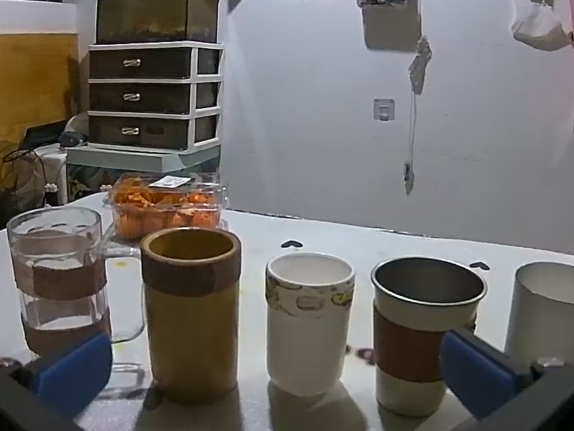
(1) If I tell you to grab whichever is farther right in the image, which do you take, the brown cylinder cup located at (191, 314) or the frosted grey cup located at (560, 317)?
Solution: the frosted grey cup
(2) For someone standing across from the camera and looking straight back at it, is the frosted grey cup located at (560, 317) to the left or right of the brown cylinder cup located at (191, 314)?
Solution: left
